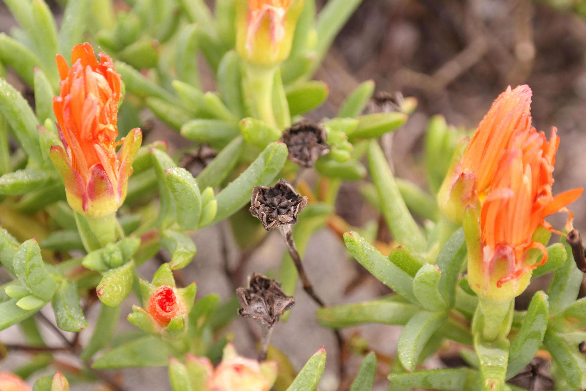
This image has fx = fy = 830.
please estimate depth for the green fleshy leaf seen at (394, 202)
A) 21 mm B) 79 mm C) 151 mm D) 41 mm
Answer: C
Depth reading at the brown seed capsule seen at (276, 204)?
A) 68 mm B) 127 mm C) 238 mm
Answer: B
depth of the spot at (504, 202)
A) 39 mm B) 66 mm C) 111 mm
Answer: C
In the actual world, the green fleshy leaf seen at (394, 202) is how far from the brown seed capsule seen at (276, 204)?
A) 16 mm B) 64 mm C) 32 mm
Answer: C
What distance is the plant stem seen at (299, 262) from the camera at?
A) 141 mm B) 71 mm
Answer: A
Work out which of the green stem seen at (260, 91) and the ice plant seen at (91, 134) is closer to the camera.
A) the green stem B) the ice plant
Answer: B
What is the depth value of the spot at (83, 50)?
A) 117 mm B) 67 mm C) 204 mm
Answer: A
